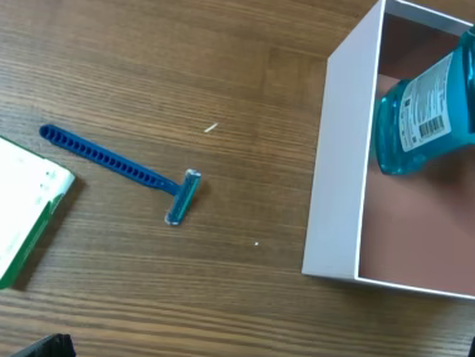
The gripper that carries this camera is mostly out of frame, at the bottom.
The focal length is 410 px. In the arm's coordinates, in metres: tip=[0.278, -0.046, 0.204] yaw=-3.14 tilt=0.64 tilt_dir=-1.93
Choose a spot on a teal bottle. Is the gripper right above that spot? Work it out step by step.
Teal bottle: pixel (449, 109)
Going straight down, the gripper lands at: (194, 294)
Offset right in the image ≈ 0.149 m
Offset up in the image ≈ 0.123 m
Image right, in the arm's axes = (cos(yaw), sin(yaw)) = (cos(-3.14), sin(-3.14)) = (-1.000, -0.002)
Image up, in the arm's axes = (-sin(yaw), cos(yaw)) = (0.002, -1.000)
Move = offset right × image right + offset up × image up = 0.149 × (-1.000, -0.002) + 0.123 × (0.002, -1.000) = (-0.149, -0.123) m
Target = tip + move = (0.278, -0.046) + (-0.149, -0.123) = (0.129, -0.169) m
Distance to move = √((-0.149)² + (-0.123)²) = 0.193 m
Lined up (within 0.02 m)? 0.193 ≥ 0.02, so no
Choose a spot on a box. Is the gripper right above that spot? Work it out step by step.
Box: pixel (474, 229)
Going straight down, the gripper lands at: (194, 294)
Offset right in the image ≈ 0.252 m
Offset up in the image ≈ 0.059 m
Image right, in the arm's axes = (cos(yaw), sin(yaw)) = (cos(-3.14), sin(-3.14)) = (-1.000, -0.002)
Image up, in the arm's axes = (-sin(yaw), cos(yaw)) = (0.002, -1.000)
Move = offset right × image right + offset up × image up = 0.252 × (-1.000, -0.002) + 0.059 × (0.002, -1.000) = (-0.252, -0.060) m
Target = tip + move = (0.278, -0.046) + (-0.252, -0.060) = (0.026, -0.106) m
Distance to move = √((-0.252)² + (-0.060)²) = 0.259 m
Lined up (within 0.02 m)? 0.259 ≥ 0.02, so no
